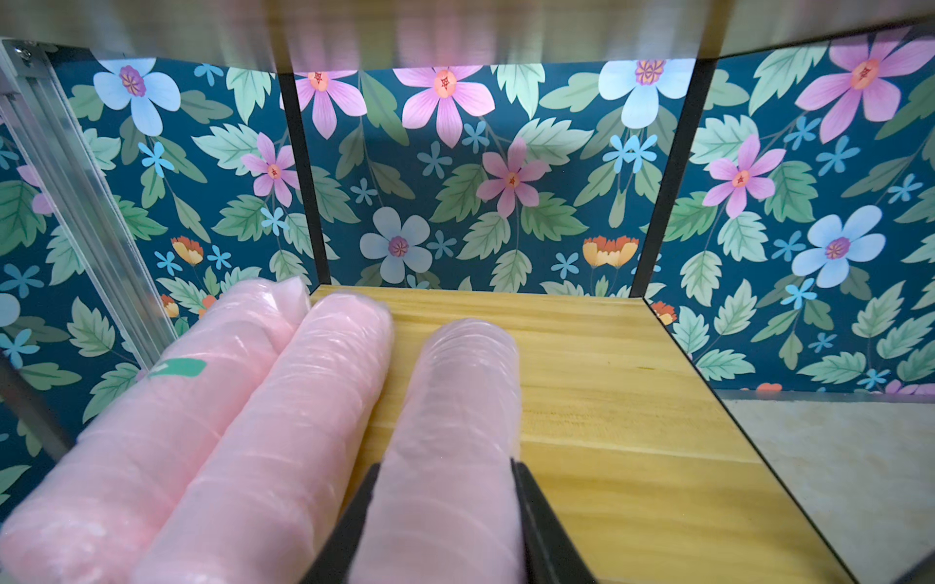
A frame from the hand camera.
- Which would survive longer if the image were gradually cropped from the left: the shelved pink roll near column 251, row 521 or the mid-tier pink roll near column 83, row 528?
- the shelved pink roll
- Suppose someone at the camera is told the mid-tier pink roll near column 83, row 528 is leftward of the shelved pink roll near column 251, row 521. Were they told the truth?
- yes
